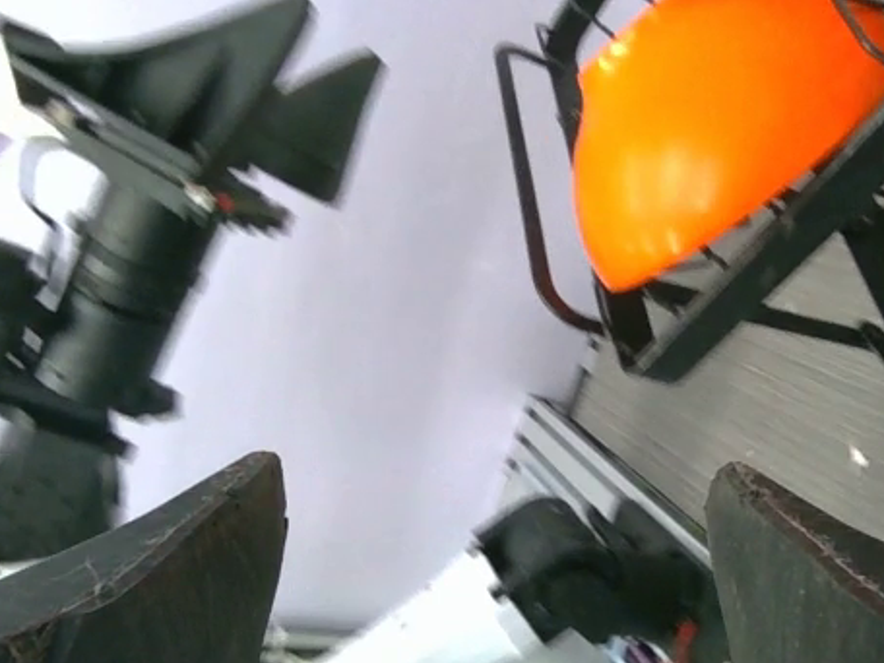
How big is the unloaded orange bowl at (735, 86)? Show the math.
Physical size ≈ 8.7 cm
Edges: (576, 203), (837, 8)
Apparent size = √((837 − 576)² + (203 − 8)²) = 326 px
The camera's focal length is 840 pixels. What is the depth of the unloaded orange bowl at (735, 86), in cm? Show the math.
Depth = focal length × physical size / apparent size = 840 × 8.7 / 326 = 22.4 cm
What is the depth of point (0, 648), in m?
0.067
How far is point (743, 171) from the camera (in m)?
0.209
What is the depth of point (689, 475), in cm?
62.7
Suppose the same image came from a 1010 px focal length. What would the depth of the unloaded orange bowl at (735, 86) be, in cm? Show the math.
Depth = focal length × physical size / apparent size = 1010 × 8.7 / 326 = 27.0 cm
